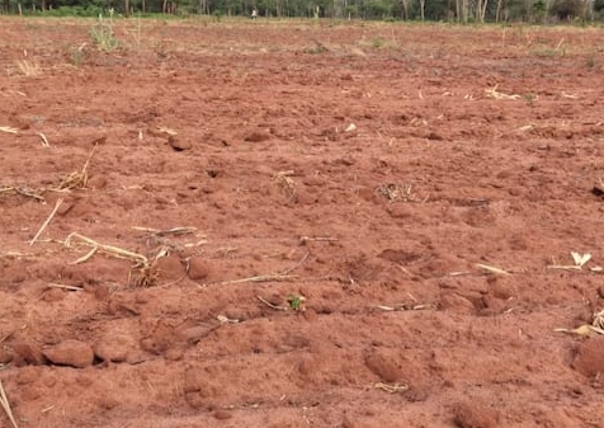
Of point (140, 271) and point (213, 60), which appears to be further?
point (213, 60)

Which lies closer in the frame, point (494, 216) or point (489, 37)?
point (494, 216)

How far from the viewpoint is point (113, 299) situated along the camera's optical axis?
2913 mm

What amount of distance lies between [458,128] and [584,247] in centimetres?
274

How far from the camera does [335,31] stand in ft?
77.0

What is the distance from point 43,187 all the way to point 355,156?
2362mm

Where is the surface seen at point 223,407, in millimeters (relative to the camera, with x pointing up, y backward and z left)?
(-722, -2251, 292)

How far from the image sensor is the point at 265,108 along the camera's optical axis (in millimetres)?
6767

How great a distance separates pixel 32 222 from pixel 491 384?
2.84m

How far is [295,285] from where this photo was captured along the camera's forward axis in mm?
3047

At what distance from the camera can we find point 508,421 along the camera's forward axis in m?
2.16

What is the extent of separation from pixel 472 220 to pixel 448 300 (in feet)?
3.55

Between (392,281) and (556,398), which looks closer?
(556,398)

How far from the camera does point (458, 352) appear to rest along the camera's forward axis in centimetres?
252

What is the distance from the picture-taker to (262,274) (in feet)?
10.4

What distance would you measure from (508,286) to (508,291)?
49mm

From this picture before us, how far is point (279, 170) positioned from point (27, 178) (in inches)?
71.8

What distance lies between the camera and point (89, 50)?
12.2 m

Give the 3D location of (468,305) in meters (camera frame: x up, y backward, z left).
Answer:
(-0.44, -2.88, -0.79)

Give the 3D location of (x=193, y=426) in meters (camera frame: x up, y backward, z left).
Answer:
(-0.75, -2.13, 0.38)

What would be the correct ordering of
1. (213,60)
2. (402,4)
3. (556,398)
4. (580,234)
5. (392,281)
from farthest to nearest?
(402,4)
(213,60)
(580,234)
(392,281)
(556,398)

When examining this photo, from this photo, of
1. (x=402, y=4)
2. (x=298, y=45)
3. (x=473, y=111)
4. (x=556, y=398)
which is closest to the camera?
(x=556, y=398)

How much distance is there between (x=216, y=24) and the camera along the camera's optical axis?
27.4 metres
